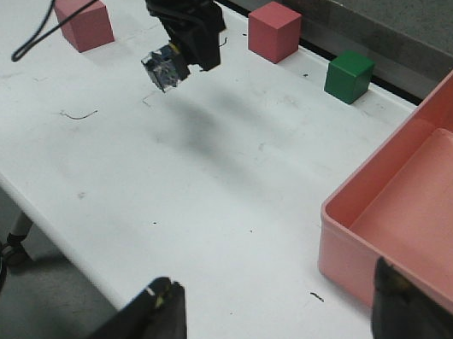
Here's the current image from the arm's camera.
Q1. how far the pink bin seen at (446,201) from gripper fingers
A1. ~0.443 metres

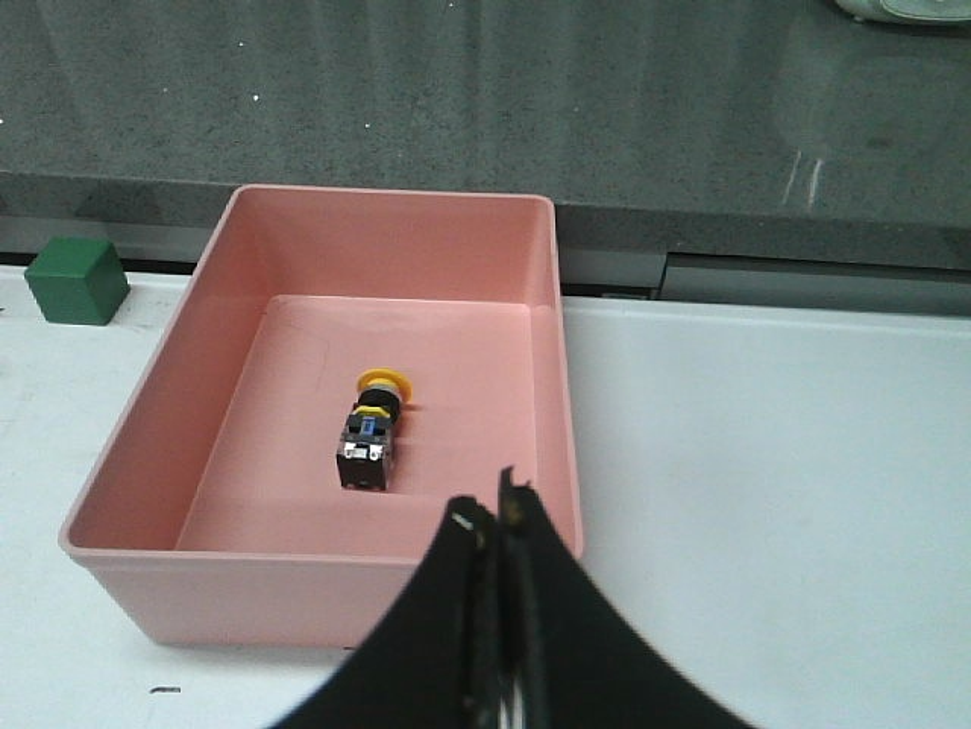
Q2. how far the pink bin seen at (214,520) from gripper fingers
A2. ~0.391 metres

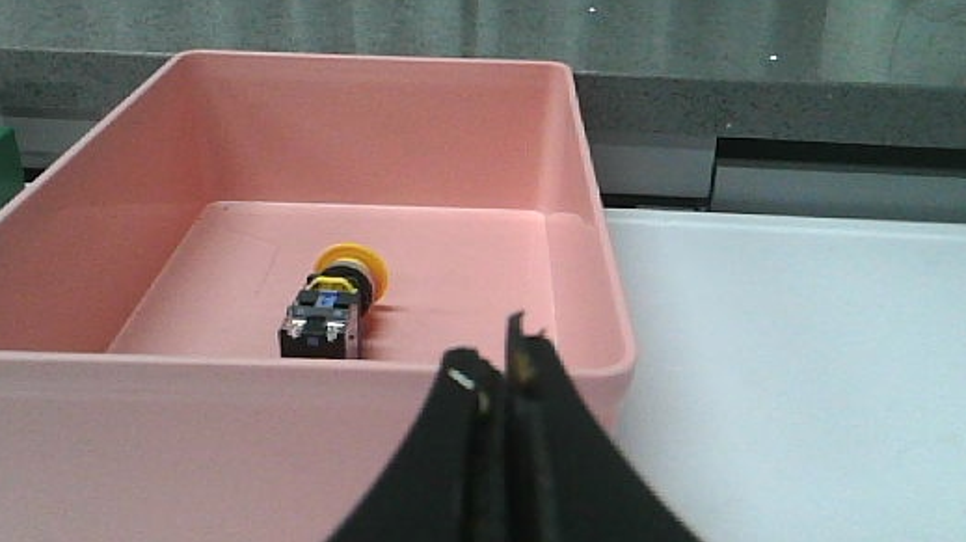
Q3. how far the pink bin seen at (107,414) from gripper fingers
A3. ~0.211 metres

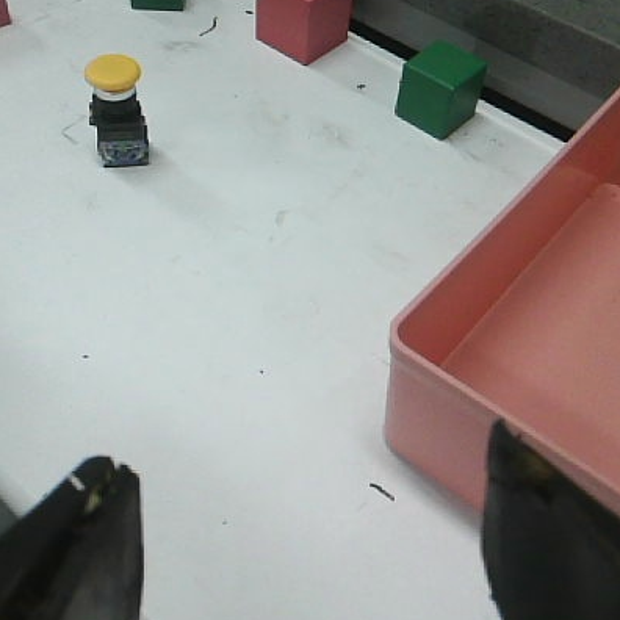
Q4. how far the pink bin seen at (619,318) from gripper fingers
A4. ~0.442 metres

